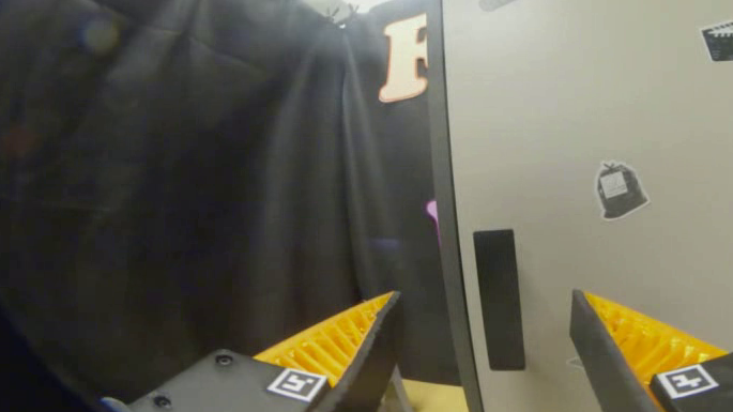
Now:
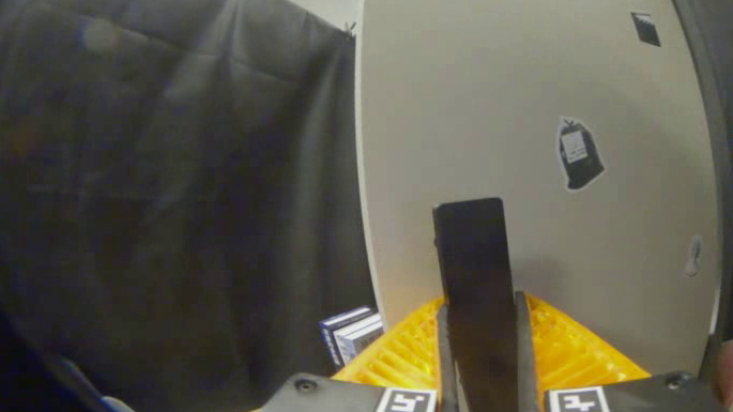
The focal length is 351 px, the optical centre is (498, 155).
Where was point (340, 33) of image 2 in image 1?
[322, 20]
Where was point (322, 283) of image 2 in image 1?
[297, 312]
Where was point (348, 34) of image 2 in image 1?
[334, 26]
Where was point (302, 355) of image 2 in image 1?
hidden
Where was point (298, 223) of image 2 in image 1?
[264, 236]
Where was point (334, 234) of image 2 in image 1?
[304, 249]
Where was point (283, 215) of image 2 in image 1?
[247, 228]
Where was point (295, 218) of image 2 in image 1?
[261, 231]
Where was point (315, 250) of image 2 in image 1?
[283, 268]
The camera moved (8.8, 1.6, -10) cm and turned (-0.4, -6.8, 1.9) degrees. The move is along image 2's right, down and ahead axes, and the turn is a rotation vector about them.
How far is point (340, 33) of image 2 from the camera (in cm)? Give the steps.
Match in image 1: (322, 20)
Lens distortion: too large to triangulate
Estimated depth: about 105.3 cm
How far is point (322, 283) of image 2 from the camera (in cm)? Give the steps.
Match in image 1: (297, 312)
Lens distortion: too large to triangulate
Estimated depth: about 81.0 cm
